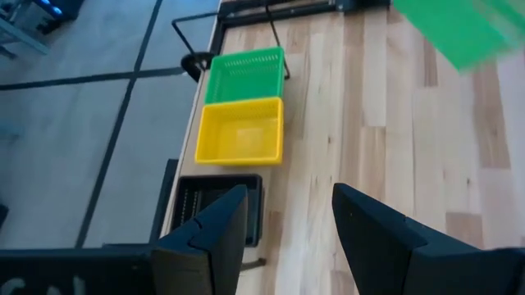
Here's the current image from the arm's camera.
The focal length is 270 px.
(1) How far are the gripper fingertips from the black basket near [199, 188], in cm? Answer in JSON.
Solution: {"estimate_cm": 41.7}
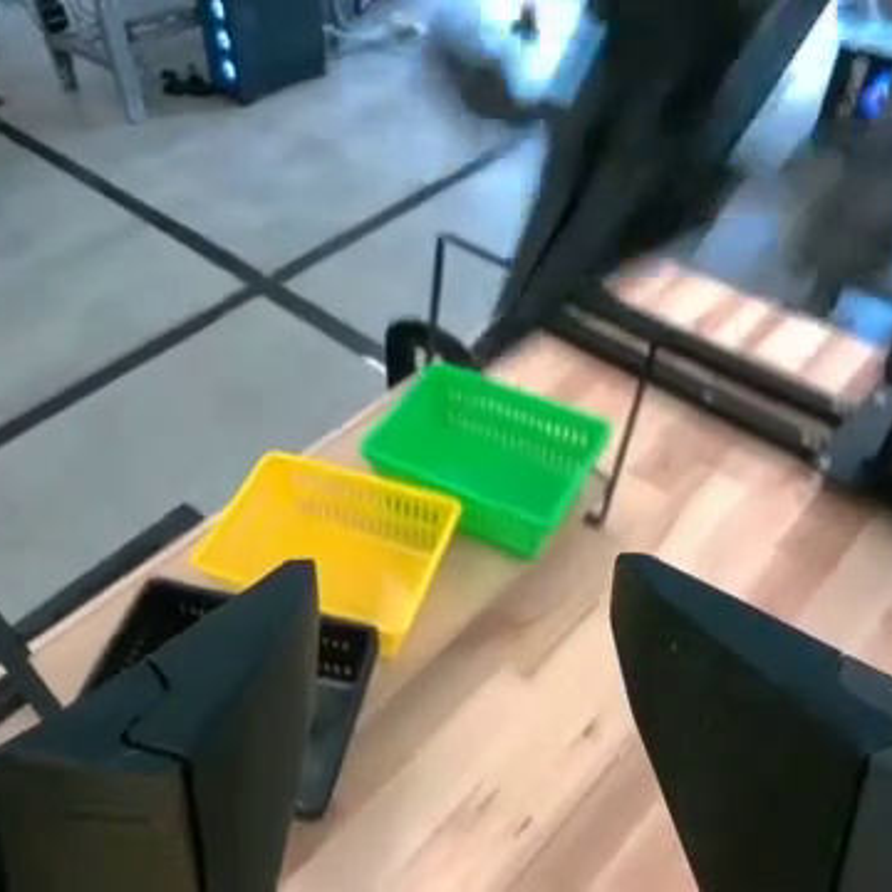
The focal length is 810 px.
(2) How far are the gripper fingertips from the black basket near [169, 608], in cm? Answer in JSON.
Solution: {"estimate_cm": 43.8}
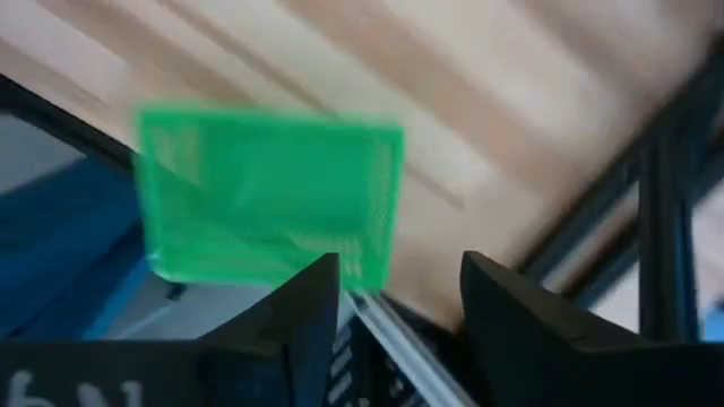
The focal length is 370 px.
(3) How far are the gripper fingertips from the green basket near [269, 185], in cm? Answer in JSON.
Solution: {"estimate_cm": 19.2}
